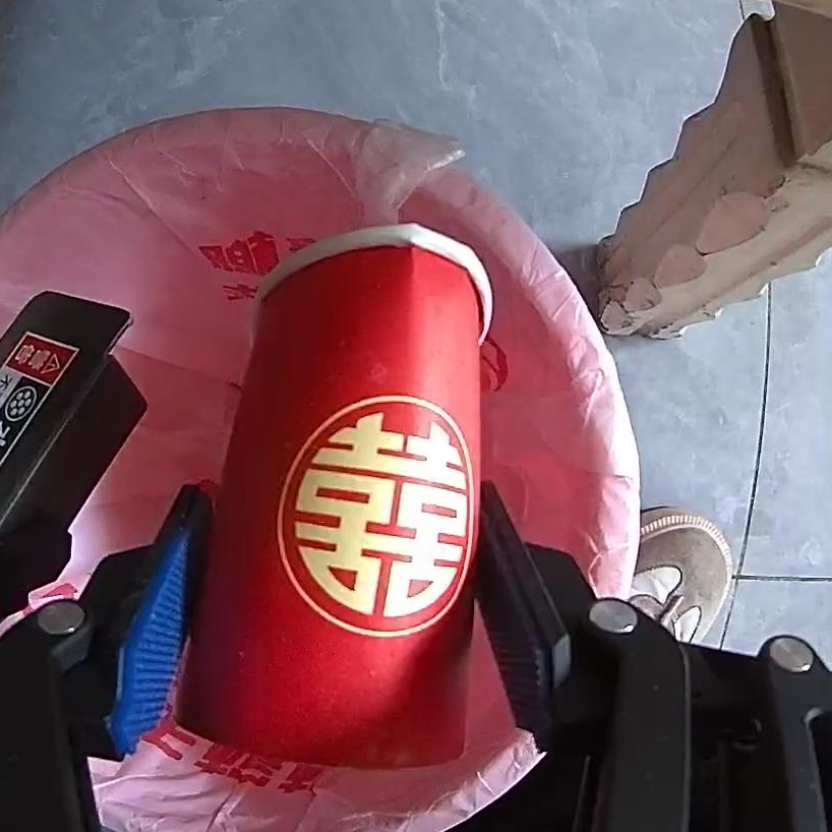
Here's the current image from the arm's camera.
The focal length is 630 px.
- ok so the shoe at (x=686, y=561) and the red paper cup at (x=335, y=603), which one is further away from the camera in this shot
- The shoe.
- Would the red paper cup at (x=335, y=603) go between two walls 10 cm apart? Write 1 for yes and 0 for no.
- 1
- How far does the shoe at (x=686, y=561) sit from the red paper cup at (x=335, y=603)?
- 34.0 cm.
